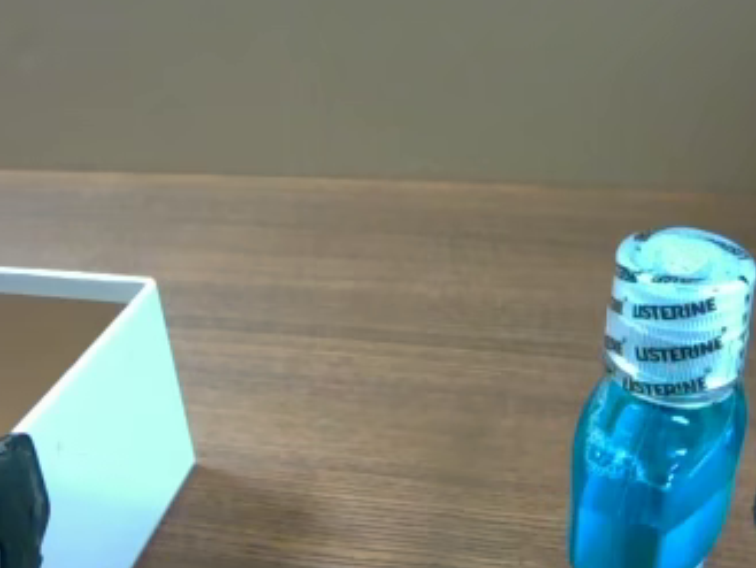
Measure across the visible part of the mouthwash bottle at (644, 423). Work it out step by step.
Real size ≈ 3.8 cm
Edges: (580, 414), (743, 437)
Apparent size = √((743 - 580)² + (437 - 414)²) = 165 px
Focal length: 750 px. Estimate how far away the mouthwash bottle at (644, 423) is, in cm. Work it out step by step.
Distance = focal length × real size / apparent size = 750 × 3.8 / 165 = 17.3 cm
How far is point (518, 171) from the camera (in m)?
0.62
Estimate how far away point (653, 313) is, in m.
0.16
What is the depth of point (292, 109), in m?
0.62
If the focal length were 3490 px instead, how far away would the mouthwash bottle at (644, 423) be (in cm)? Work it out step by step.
Distance = focal length × real size / apparent size = 3490 × 3.8 / 165 = 80.4 cm
